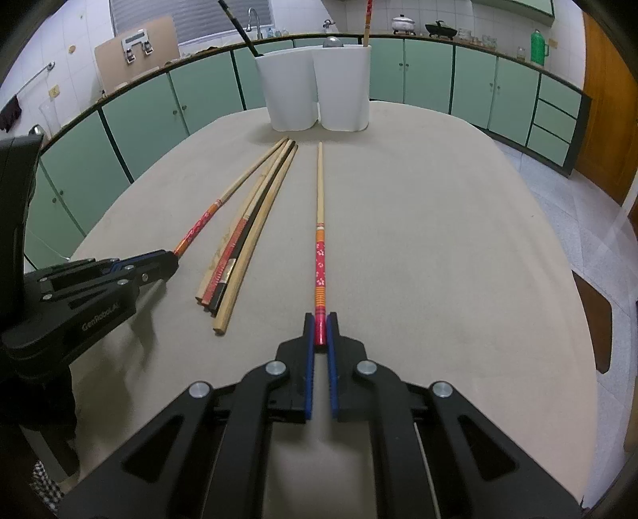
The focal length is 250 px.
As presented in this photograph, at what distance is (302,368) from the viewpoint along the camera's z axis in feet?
0.26

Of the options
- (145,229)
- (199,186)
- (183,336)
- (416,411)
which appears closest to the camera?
(416,411)

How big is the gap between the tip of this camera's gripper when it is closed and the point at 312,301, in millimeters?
18

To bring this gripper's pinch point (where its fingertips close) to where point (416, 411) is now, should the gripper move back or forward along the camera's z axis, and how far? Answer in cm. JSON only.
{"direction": "back", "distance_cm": 6.8}

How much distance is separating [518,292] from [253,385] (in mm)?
165

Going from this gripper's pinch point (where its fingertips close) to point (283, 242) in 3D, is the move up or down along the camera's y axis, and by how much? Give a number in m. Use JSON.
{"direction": "up", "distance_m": 0.050}

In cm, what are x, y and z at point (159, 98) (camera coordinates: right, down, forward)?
(-90.7, -92.2, 92.1)

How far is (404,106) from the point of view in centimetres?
36.7

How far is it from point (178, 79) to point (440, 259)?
1.58m

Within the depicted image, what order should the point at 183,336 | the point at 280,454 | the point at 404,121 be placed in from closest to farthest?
1. the point at 280,454
2. the point at 183,336
3. the point at 404,121

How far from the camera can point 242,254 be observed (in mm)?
164

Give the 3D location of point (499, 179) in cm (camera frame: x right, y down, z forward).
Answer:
(20.2, -9.2, 20.9)

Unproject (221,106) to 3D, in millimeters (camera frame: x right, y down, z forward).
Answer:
(-631, -989, 1242)

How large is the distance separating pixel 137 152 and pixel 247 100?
31.33 inches

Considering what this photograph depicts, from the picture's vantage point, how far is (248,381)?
0.227ft

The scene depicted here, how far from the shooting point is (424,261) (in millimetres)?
150

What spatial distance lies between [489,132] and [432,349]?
2.22 metres

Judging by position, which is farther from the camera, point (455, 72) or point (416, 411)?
point (455, 72)

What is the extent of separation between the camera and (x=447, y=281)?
0.451 ft

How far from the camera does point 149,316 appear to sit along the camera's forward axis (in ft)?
0.47

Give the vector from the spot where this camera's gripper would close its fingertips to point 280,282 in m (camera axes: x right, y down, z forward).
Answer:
(-0.025, -0.023, 0.022)

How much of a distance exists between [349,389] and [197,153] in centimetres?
38.8

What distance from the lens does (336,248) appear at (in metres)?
0.17

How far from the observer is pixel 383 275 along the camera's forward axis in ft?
0.48

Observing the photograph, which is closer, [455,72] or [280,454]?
[280,454]

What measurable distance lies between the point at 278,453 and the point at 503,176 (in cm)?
32.3
